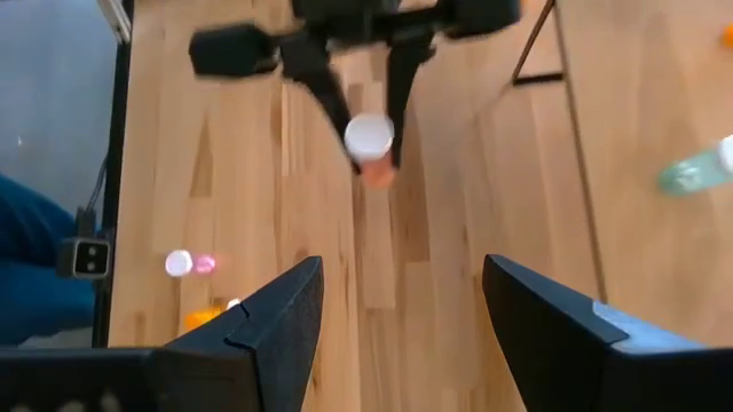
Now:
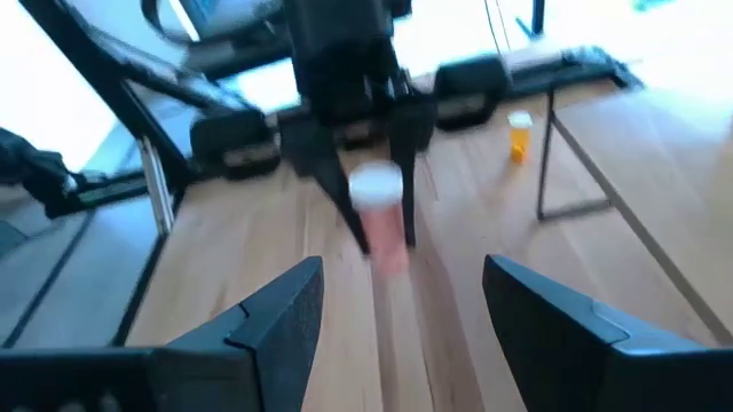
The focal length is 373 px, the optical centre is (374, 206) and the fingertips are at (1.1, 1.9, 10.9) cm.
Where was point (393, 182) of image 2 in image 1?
[386, 139]
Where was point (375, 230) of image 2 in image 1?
[364, 167]
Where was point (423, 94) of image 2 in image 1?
[426, 6]
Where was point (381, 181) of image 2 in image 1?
[376, 139]
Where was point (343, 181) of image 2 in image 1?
[337, 108]
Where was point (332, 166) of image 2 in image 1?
[327, 93]
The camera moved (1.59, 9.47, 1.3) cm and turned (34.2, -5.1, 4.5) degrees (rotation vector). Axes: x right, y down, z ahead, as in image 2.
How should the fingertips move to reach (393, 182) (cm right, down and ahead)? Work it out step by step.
In image 1: (386, 139)
Lens distortion: small
Without the rotation = (386, 139) rotated by (-34.2, 5.1, -4.5) degrees = (426, 370)
Shift in y = 370 - 182 = 188 px
Pixels from centre = 370 - 206 = 164 px
Depth = (focal length · move down - pixels from centre · move ahead) / shift = (373 · 9.47 - 164 · 1.3) / 188 = (3532.31 - 213.2) / 188 = 3319.11 / 188 = 17.7 cm
Right of the camera = (x - centre x) · depth / focal length = (393 - 374) · 17.7 / 373 = 0.9 cm
Down from the camera = (y - centre y) · depth / focal length = (182 - 206) · 17.7 / 373 = -1.1 cm
From the fingertips = (right, down, depth) - fingertips = (0.9, -1.1, 17.7) - (1.1, 1.9, 10.9) = (-0.2, -3.0, 6.8) cm
Between the fingers? no
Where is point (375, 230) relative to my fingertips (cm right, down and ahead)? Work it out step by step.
In image 1: (364, 167)
Lens distortion: small
Without the rotation = (364, 167) rotated by (-34.2, 5.1, -4.5) degrees = (406, 406)
Shift in y = 406 - 230 = 176 px
Pixels from centre = 406 - 206 = 200 px
Depth = (focal length · move down - pixels from centre · move ahead) / shift = (373 · 9.47 - 200 · 1.3) / 176 = (3532.31 - 260) / 176 = 3272.31 / 176 = 18.6 cm
Right of the camera = (x - centre x) · depth / focal length = (375 - 374) · 18.6 / 373 = 0.0 cm
Down from the camera = (y - centre y) · depth / focal length = (230 - 206) · 18.6 / 373 = 1.2 cm
From the fingertips = (right, down, depth) - fingertips = (0.0, 1.2, 18.6) - (1.1, 1.9, 10.9) = (-1.1, -0.7, 7.7) cm
Between the fingers? no
